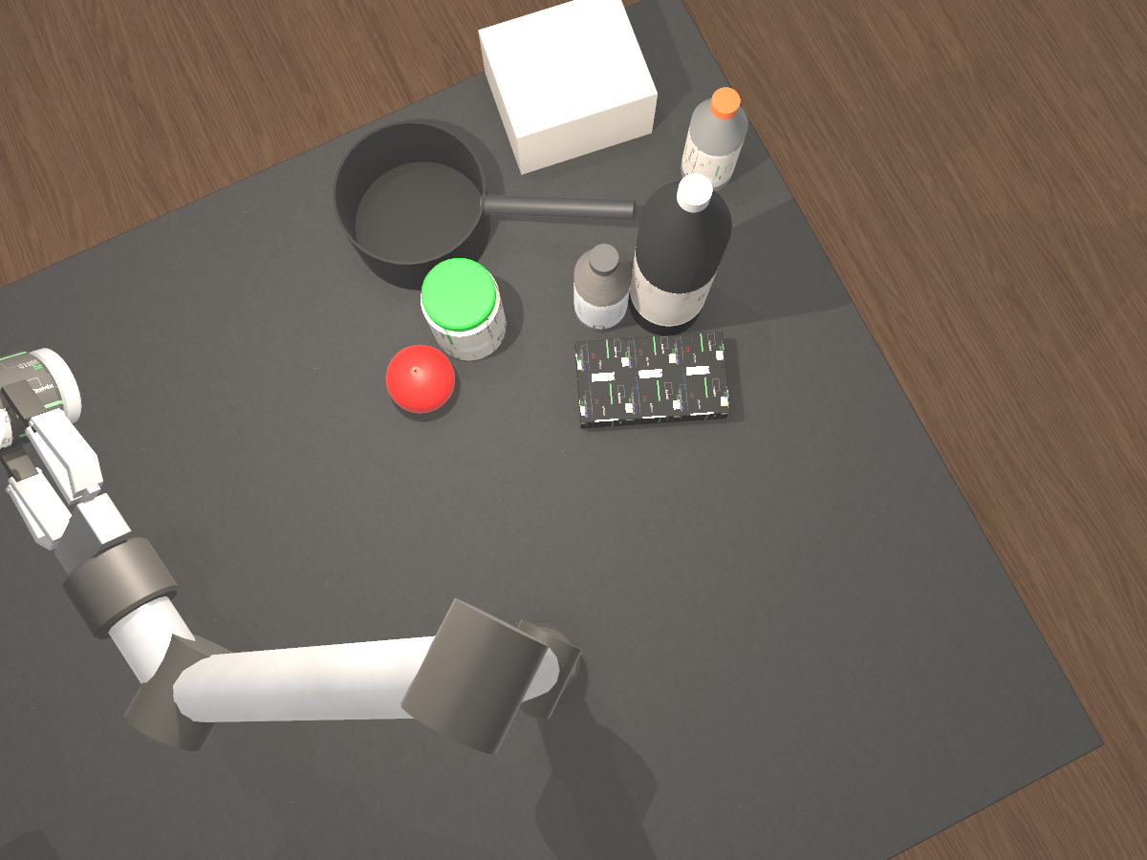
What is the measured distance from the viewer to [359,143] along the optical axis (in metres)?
1.138

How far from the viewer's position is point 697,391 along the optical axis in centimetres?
114.2

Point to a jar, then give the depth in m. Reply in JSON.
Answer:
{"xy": [44, 384], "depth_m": 0.805}

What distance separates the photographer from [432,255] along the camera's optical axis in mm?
1206

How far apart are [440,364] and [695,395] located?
287mm

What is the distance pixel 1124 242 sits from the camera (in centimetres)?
192.5

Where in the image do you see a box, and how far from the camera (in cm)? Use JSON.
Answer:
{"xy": [652, 379], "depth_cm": 114.5}

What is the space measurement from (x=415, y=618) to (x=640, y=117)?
0.633 meters

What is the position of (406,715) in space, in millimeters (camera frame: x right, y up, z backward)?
(-102, -175, -624)

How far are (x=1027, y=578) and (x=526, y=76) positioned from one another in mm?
1270

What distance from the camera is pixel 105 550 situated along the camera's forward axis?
0.768 metres

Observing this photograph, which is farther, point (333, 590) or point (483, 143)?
point (483, 143)

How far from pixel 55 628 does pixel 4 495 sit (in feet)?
0.544

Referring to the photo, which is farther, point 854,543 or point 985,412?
point 985,412

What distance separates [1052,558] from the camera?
5.949 feet

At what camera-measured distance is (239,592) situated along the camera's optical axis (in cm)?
113.7

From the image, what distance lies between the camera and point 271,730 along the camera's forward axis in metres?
1.109

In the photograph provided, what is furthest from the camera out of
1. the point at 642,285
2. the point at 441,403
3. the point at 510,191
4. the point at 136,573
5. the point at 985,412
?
the point at 985,412

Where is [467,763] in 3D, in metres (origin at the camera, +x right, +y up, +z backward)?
(-0.115, -0.362, -1.101)
